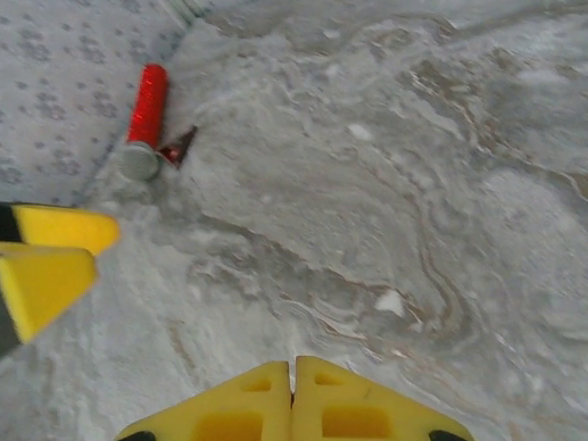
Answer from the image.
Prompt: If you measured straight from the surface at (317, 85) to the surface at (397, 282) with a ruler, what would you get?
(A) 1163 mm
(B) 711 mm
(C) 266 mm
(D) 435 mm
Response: (C)

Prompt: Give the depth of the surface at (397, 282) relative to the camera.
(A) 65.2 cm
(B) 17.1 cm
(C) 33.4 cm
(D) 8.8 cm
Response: (C)

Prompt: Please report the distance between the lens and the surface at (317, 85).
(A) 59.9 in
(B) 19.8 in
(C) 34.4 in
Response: (B)

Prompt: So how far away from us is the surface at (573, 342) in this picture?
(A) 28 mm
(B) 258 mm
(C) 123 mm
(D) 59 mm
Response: (B)

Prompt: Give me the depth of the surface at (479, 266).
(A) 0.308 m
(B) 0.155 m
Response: (A)

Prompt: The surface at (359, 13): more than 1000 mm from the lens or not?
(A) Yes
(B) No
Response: (B)

